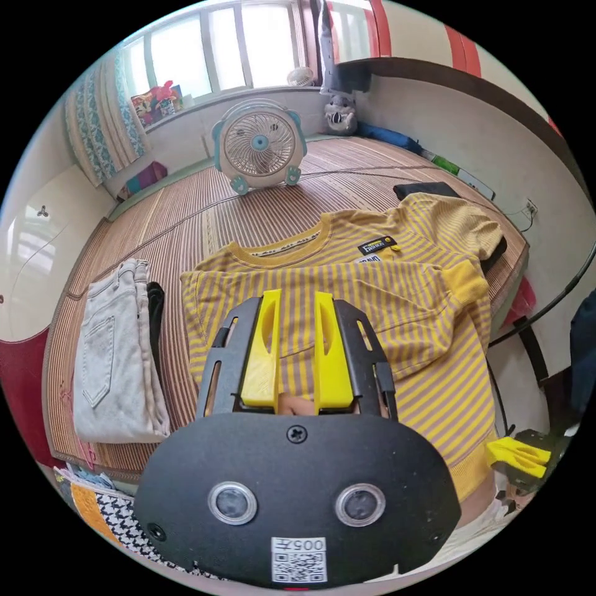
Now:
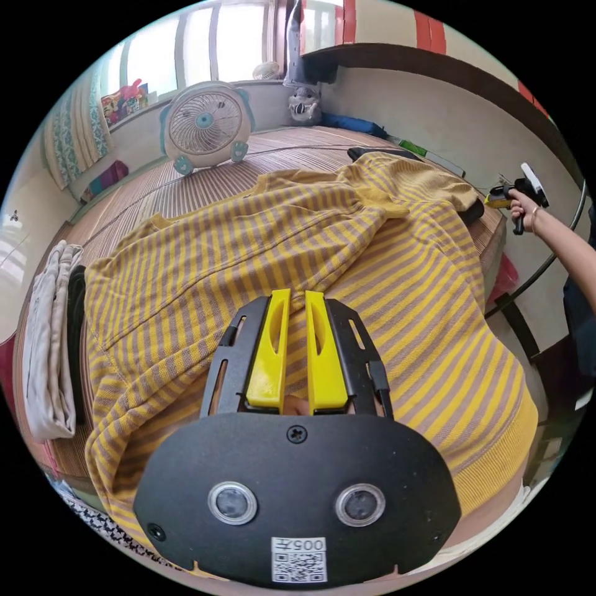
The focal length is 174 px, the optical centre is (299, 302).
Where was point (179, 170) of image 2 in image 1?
[235, 189]
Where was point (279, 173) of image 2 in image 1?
[339, 214]
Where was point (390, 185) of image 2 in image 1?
[430, 231]
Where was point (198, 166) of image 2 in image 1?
[253, 186]
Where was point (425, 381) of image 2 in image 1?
[437, 393]
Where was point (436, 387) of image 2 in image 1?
[443, 398]
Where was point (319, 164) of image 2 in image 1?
[367, 197]
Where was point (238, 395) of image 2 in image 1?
on the gripper
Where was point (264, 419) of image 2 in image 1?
on the gripper
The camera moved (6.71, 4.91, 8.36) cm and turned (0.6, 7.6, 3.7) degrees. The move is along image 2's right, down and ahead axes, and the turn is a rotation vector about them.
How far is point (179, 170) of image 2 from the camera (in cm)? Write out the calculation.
Same point in image 1: (235, 189)
Lens distortion: too large to triangulate
Estimated depth ≈ 33.3 cm
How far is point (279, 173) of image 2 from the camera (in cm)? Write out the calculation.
Same point in image 1: (339, 214)
Lens distortion: too large to triangulate
Estimated depth ≈ 27.9 cm
